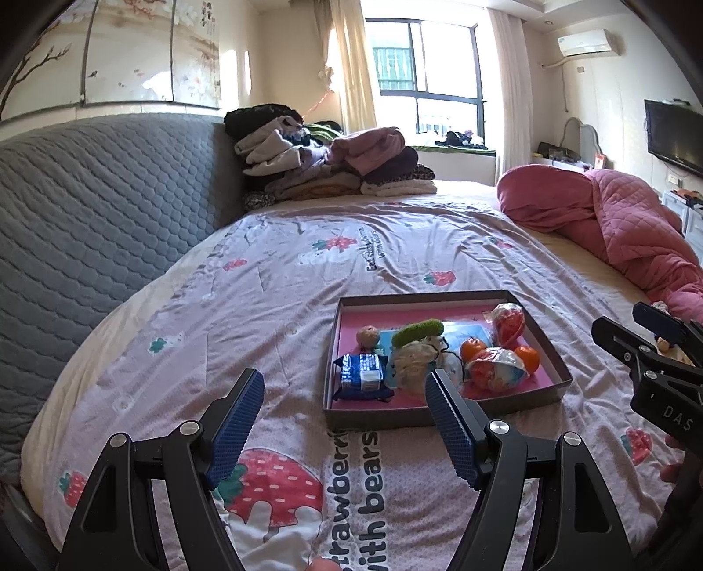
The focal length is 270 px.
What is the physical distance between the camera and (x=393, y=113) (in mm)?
2776

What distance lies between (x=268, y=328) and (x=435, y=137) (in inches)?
124.05

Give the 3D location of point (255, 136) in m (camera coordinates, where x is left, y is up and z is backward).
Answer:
(0.481, 0.862, -1.170)

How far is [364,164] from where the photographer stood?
1152mm

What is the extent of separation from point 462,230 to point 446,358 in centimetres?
54.5

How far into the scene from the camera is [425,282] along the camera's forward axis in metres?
0.522

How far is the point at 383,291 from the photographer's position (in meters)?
0.507

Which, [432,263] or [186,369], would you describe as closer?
[186,369]

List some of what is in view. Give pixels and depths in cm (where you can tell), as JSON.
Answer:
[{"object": "grey padded headboard", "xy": [88, 211]}, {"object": "strawberry-print cover", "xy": [273, 281], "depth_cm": 55.6}, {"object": "blue snack packet", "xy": [363, 374], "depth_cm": 30.1}, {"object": "pink quilt", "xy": [615, 220]}, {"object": "pink floor", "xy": [532, 378], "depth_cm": 28.1}, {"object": "walnut", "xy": [368, 336], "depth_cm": 36.4}]

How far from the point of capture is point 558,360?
0.269m

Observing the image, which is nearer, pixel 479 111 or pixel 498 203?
pixel 498 203

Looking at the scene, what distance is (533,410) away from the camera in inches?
9.70

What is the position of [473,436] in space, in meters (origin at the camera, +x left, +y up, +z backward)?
(-0.039, -0.042, -0.071)

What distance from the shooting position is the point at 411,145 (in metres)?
2.482

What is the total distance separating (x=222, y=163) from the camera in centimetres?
108.6

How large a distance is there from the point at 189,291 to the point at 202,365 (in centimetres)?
27.3

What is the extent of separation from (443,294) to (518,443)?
39.2cm

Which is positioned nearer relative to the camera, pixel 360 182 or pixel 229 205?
pixel 229 205
